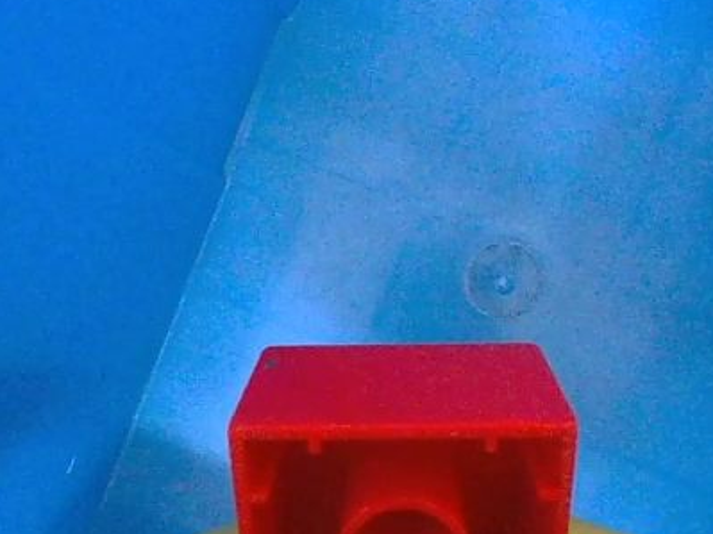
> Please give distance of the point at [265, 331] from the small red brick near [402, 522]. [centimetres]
8.8
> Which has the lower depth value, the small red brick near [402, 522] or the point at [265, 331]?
small red brick near [402, 522]
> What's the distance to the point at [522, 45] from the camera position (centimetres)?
14.8
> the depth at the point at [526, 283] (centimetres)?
14.6
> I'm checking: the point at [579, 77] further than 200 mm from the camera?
nope
